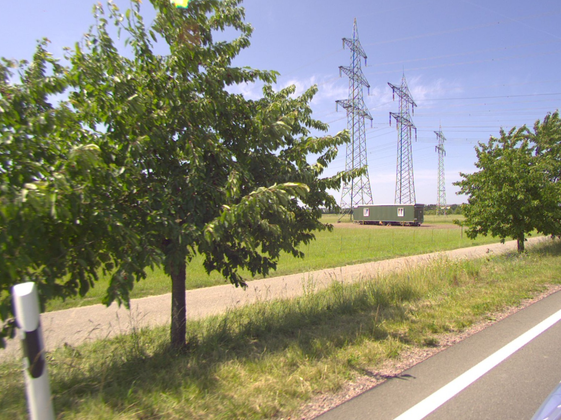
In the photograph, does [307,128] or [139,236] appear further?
[307,128]

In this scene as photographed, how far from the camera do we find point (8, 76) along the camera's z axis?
3431 millimetres

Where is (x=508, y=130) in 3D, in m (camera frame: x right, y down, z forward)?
(10.51, -3.54, 16.32)

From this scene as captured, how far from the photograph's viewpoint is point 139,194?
4368 mm

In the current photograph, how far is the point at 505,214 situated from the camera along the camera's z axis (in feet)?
45.7

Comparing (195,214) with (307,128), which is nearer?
(195,214)

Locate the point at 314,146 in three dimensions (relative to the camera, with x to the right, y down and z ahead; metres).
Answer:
(0.45, -0.81, 4.75)

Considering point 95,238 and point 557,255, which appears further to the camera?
point 557,255

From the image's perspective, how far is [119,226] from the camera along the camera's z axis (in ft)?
11.0

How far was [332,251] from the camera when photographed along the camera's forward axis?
20.4 m

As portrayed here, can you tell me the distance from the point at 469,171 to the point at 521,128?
3.53 m

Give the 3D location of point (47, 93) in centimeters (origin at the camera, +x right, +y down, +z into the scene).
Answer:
(-252, -121, 387)

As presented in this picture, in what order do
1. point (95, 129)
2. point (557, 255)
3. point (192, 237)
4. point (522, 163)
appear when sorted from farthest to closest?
point (522, 163)
point (557, 255)
point (95, 129)
point (192, 237)

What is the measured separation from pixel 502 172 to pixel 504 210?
1.49 metres

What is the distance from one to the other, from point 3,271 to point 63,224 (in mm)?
950

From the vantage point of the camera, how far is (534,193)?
1402 centimetres

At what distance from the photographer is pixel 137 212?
4132 millimetres

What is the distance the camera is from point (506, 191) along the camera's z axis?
12.9 m

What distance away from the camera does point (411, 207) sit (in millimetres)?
55618

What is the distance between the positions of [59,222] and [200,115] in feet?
6.41

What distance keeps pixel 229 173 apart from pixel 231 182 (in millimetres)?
238

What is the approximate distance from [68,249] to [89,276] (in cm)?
1046

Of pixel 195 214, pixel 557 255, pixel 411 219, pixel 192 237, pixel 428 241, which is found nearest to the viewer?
pixel 192 237
